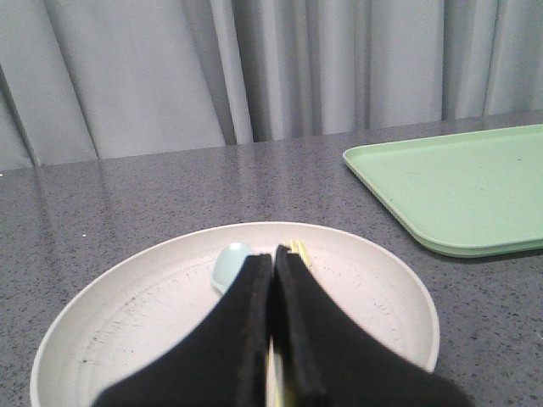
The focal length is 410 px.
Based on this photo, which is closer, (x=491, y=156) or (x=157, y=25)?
(x=491, y=156)

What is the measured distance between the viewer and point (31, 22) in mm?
555

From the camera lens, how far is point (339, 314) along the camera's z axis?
0.085m

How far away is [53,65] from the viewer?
579 mm

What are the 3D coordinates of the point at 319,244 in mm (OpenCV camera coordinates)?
(34, 43, 297)

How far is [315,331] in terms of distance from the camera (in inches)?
3.02

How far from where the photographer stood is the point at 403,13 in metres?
0.606

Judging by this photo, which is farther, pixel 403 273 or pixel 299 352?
pixel 403 273

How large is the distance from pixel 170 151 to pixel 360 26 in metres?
0.341

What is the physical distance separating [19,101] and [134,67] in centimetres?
16.7

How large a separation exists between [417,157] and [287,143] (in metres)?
0.205

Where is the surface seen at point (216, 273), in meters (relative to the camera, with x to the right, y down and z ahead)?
(-0.038, 0.061, 0.285)

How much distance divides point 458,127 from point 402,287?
1.489 feet

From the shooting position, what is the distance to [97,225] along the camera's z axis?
411 millimetres

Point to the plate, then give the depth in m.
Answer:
(377,292), 0.252 m

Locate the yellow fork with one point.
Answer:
[297, 249]

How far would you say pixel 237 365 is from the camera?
65mm

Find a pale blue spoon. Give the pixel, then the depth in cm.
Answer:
(230, 264), 29.0 cm

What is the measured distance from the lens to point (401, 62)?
632 millimetres

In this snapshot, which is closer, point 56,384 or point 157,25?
point 56,384
